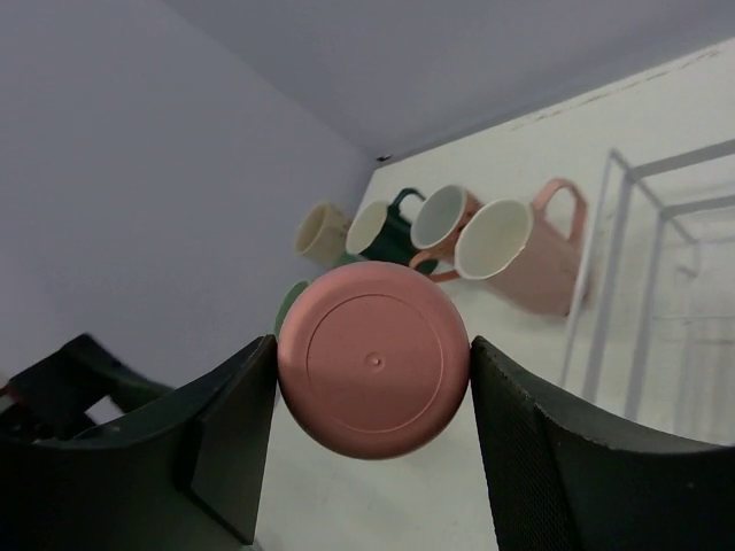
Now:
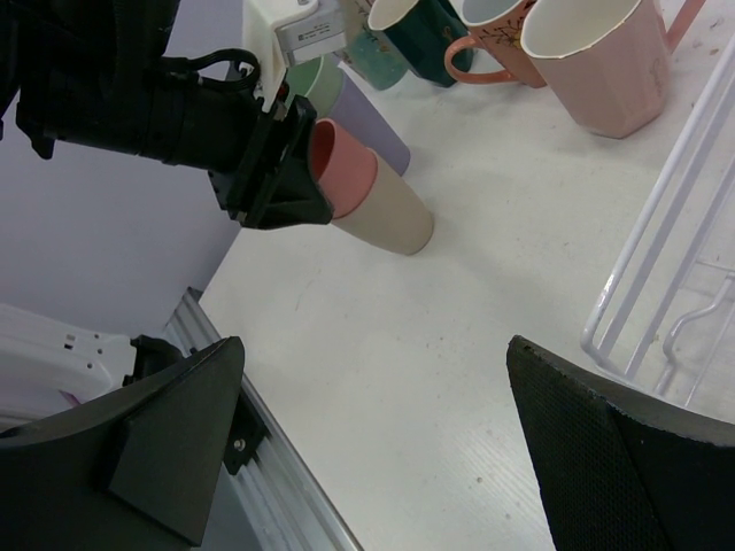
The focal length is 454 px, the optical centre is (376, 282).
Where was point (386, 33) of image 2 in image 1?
[361, 254]
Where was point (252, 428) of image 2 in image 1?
out of view
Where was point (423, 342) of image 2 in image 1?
[438, 528]
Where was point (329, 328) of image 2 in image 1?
[354, 521]
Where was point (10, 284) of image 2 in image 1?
hidden
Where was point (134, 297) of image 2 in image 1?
hidden
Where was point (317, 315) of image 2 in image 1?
[342, 507]
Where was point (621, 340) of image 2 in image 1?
hidden
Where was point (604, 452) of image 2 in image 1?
on the gripper
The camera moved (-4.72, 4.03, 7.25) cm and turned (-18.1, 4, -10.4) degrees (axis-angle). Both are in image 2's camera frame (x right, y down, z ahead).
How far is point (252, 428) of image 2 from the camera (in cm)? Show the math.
In image 1: out of view, so can't triangulate
Depth by eye ≈ 52.8 cm
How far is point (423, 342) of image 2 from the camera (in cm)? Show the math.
In image 1: (438, 528)
Lens distortion: small
With the camera's turn undone = (438, 528) rotated by (18.1, -4, 10.4) degrees = (373, 368)
Shift in x = 373 - 423 = -50 px
Pixels from centre = 373 - 376 = -3 px
Depth = (focal length × move right - pixels from centre × move ahead) / shift = (454 × (-4.72) - (-3) × 7.25) / (-50) = (-2142.88 - (-21.75)) / (-50) = -2121.13 / (-50) = 42.4 cm
